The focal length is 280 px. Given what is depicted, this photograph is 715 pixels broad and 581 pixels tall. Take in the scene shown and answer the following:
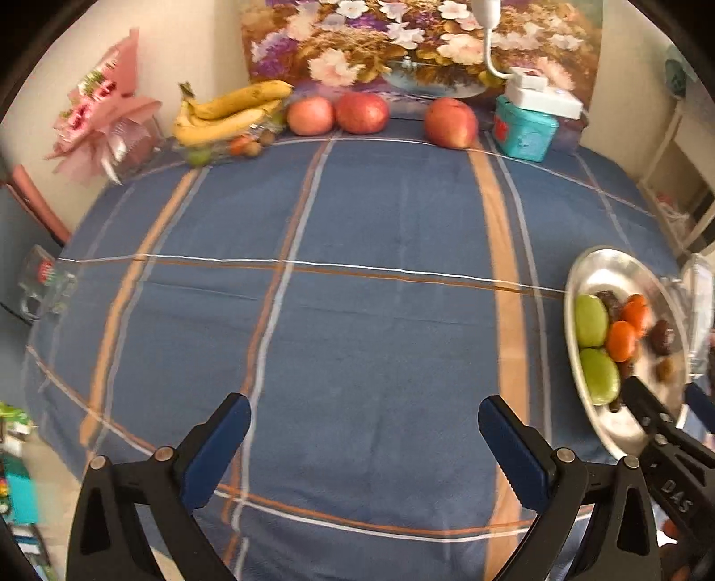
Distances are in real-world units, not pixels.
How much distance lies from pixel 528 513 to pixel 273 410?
0.21 m

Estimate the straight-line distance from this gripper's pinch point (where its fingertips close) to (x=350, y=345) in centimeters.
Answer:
7.8

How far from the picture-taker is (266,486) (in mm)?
163

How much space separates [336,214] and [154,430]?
276mm

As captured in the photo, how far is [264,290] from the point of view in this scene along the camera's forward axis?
0.765 ft

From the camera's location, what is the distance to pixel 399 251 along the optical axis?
0.788ft

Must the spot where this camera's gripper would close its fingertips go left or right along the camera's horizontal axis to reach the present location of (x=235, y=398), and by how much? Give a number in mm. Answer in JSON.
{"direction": "left", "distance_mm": 47}

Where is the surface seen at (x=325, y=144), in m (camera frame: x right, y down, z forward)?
(-0.050, -0.233, 0.323)

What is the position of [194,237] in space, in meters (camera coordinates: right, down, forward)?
(-0.196, -0.090, 0.271)

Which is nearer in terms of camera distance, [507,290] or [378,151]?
[507,290]

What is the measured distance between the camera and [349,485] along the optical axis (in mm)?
162

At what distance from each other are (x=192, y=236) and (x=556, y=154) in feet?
1.84

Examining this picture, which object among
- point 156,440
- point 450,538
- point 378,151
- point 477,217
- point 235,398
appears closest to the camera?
point 235,398

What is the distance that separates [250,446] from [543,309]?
0.884 ft

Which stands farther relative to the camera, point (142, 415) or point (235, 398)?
point (142, 415)

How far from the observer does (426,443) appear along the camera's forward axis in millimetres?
173

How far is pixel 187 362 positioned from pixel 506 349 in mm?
272

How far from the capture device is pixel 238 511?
0.15 metres

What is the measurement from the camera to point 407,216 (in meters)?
0.26

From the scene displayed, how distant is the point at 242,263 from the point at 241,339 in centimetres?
7.9

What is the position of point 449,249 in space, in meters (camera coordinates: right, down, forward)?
(0.081, -0.059, 0.238)

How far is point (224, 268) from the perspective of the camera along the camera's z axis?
0.25m

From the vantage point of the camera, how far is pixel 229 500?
156mm

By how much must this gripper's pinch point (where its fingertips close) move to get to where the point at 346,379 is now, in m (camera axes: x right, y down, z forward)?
(-0.011, 0.013, 0.067)

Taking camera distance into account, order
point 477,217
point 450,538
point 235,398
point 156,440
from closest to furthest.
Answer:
point 235,398, point 450,538, point 156,440, point 477,217

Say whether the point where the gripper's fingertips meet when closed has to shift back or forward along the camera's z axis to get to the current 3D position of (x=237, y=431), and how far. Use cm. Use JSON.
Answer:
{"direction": "back", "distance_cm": 4.3}

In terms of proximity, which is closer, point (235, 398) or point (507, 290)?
point (235, 398)
